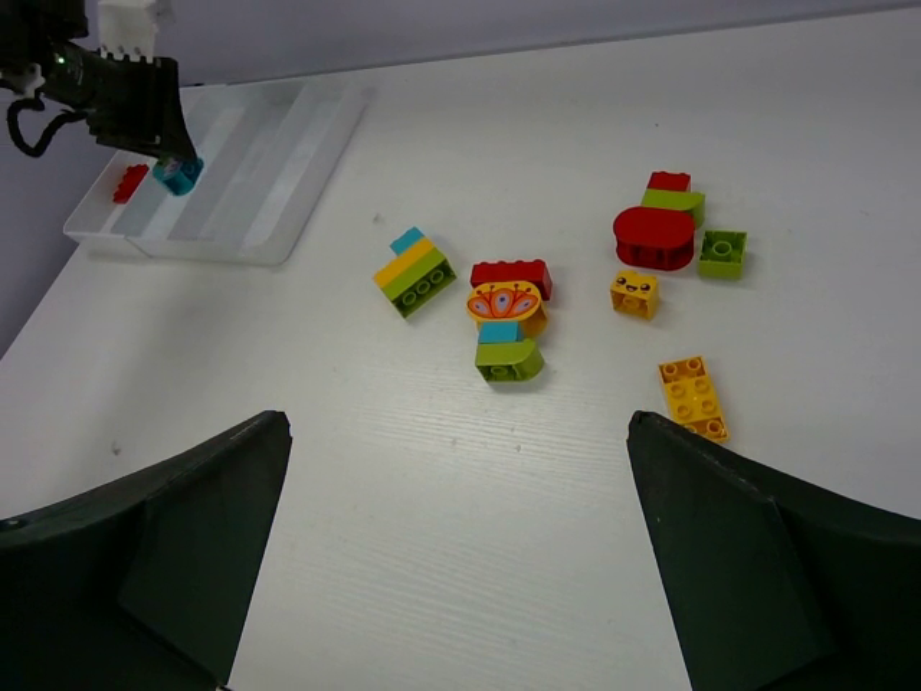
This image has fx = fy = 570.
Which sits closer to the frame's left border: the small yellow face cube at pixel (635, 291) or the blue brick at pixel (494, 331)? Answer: the blue brick
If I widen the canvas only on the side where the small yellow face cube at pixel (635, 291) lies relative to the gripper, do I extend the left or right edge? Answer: right
